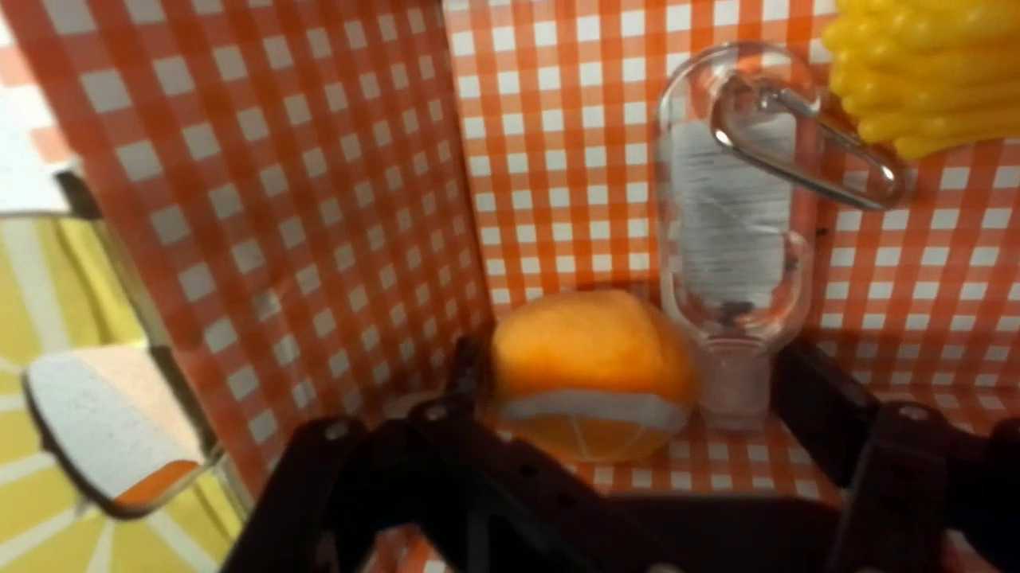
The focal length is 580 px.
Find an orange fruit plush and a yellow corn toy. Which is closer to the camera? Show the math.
Orange fruit plush: at (590, 349), depth ~ 15.0 cm
Yellow corn toy: at (929, 76), depth ~ 11.0 cm
Comparison: 11.0 < 15.0
Answer: yellow corn toy
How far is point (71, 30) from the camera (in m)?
0.081
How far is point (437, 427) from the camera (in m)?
0.112
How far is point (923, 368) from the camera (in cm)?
16.9
